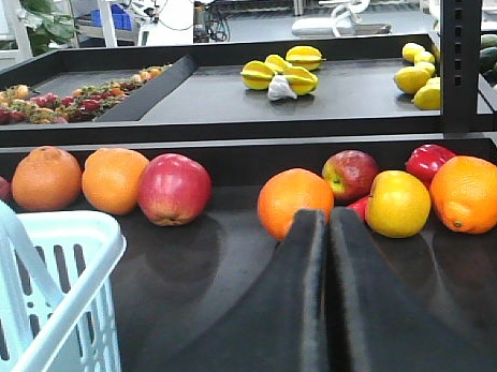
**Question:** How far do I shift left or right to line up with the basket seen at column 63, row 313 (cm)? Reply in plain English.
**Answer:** 15.5cm left or so.

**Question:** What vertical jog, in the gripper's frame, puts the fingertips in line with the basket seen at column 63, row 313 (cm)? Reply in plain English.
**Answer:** Approximately 15.4cm down.

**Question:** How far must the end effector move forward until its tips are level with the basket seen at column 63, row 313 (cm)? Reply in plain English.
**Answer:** 15.7cm in the pointing direction.

